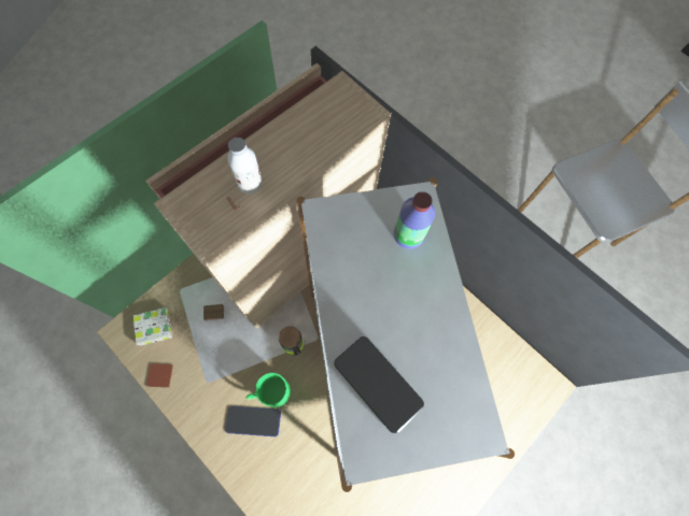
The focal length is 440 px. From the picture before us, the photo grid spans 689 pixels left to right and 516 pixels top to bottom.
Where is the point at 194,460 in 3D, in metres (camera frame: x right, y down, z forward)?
(-0.687, 0.928, 2.031)

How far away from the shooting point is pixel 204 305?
1420 millimetres

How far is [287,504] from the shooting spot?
1.25 m

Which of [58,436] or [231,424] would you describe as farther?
[58,436]

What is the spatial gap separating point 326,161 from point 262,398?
77.2cm

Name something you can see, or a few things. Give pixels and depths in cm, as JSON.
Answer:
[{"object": "jar", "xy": [291, 341], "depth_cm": 125.9}, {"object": "tile", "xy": [159, 375], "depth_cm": 135.7}, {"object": "block", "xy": [213, 312], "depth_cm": 141.2}, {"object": "phone", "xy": [253, 421], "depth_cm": 131.6}]

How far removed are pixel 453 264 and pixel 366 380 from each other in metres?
0.26

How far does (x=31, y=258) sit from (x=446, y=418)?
1.22 m

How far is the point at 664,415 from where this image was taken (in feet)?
7.09

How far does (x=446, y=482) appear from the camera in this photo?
4.207ft

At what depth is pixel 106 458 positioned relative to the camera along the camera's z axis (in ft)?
6.64

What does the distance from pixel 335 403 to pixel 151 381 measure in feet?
2.85

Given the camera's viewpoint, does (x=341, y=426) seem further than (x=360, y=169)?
No

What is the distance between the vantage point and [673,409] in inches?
85.51

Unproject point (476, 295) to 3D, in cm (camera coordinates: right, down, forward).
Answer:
(44.4, 12.5, 149.4)

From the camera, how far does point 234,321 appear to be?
4.683 feet

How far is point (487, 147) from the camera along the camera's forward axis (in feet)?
8.77

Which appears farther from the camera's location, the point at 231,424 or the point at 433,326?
the point at 231,424
